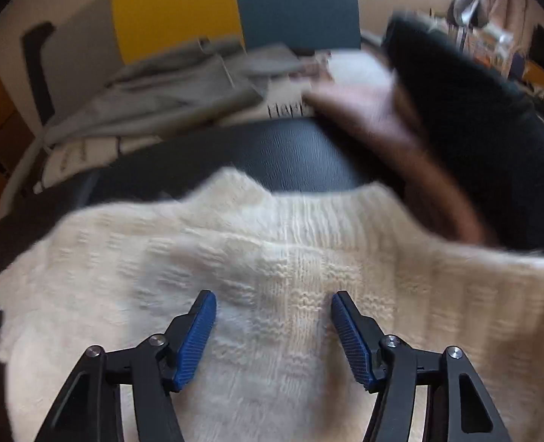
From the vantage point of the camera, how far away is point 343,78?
1.475ft

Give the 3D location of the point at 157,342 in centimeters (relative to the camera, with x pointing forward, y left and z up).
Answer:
(6.8, 4.2, -4.4)

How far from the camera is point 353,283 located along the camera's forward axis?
0.114 meters

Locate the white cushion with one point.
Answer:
(291, 110)

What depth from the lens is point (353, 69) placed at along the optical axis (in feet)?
1.516

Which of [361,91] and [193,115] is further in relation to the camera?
[193,115]

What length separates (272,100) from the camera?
1.433 feet

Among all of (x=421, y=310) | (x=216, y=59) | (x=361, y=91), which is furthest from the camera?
(x=216, y=59)

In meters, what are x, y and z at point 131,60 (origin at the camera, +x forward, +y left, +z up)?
(0.492, 0.436, 0.507)

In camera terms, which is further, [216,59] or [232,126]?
[216,59]

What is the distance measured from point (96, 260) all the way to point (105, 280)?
0.022 m

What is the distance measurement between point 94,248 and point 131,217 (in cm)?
4.2

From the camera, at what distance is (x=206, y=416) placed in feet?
0.291

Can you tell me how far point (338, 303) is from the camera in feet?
0.325

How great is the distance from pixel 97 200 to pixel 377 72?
643mm

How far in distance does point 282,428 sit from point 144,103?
0.609 meters

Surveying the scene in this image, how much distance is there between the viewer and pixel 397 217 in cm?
12.4

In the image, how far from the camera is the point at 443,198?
4.57 inches
